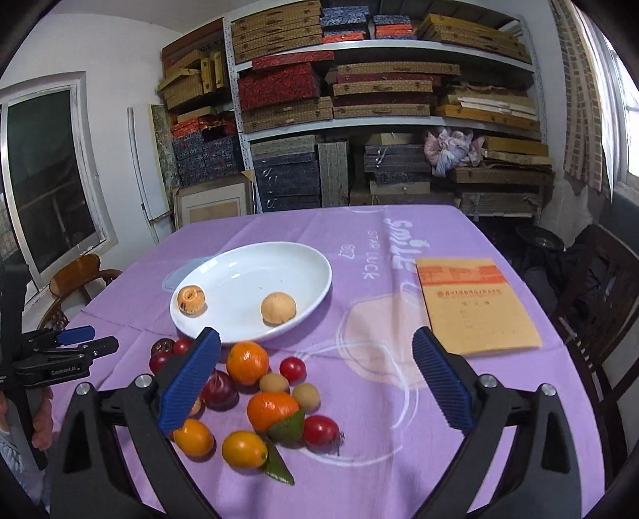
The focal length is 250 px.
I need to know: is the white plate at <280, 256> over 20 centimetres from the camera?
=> yes
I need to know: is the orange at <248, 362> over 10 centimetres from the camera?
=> yes
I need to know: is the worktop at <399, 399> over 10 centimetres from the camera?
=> yes
